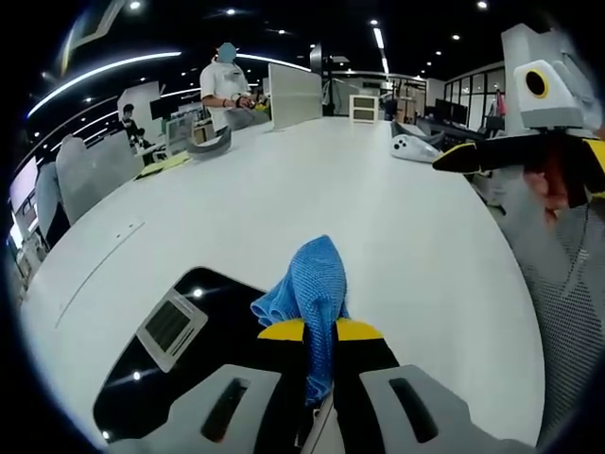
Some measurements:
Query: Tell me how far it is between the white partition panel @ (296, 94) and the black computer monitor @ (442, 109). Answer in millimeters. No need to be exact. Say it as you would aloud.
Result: Two thousand eight hundred one millimetres
